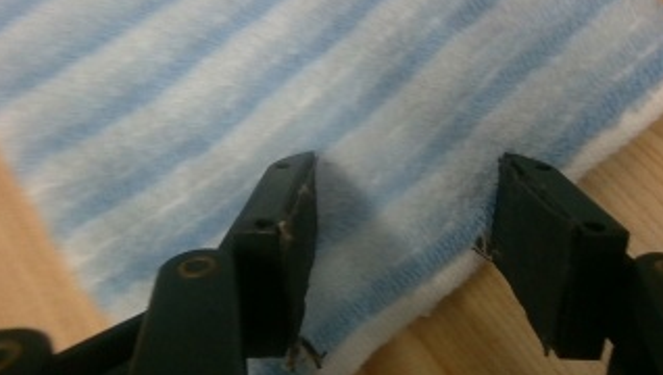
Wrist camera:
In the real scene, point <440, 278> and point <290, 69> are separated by 0.057 meters, point to point.
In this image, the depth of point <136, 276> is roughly 0.100 meters.
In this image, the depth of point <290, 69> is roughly 0.104 meters.
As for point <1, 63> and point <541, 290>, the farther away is point <1, 63>.
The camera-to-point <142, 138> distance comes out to 0.104 meters.
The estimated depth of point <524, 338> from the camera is 0.110 meters.
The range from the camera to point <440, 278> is 0.094 meters.
